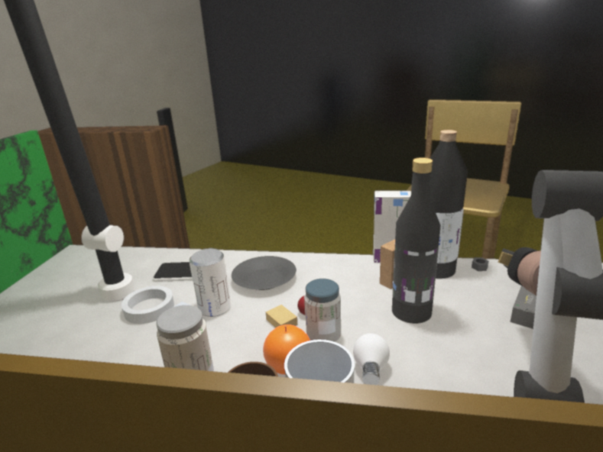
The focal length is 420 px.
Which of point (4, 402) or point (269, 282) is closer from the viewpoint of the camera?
point (4, 402)

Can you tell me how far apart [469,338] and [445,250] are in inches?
8.21

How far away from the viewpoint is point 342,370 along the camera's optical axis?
580 millimetres

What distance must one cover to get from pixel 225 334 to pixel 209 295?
81 mm

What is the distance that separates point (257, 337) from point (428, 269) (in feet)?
1.083

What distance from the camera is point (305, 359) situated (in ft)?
1.922

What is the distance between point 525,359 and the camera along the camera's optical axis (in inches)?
26.76

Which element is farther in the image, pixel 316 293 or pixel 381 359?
pixel 316 293

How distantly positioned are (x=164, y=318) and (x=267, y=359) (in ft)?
0.566

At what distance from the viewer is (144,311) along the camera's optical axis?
81.4cm

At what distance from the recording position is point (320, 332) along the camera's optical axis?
0.718m

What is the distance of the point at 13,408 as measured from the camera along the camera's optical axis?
38.3 centimetres

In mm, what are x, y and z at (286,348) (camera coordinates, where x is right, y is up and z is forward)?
(-24, -188, 640)

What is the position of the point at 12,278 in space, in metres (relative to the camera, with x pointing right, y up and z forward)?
(-0.677, -0.123, 0.976)

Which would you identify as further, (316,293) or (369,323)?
(369,323)

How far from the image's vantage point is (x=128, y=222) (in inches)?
76.86

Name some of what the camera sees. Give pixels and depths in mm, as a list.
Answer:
- block [280,317]: 783 mm
- bottle [448,200]: 834 mm
- plate [264,272]: 963 mm

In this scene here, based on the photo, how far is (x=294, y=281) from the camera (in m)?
0.931
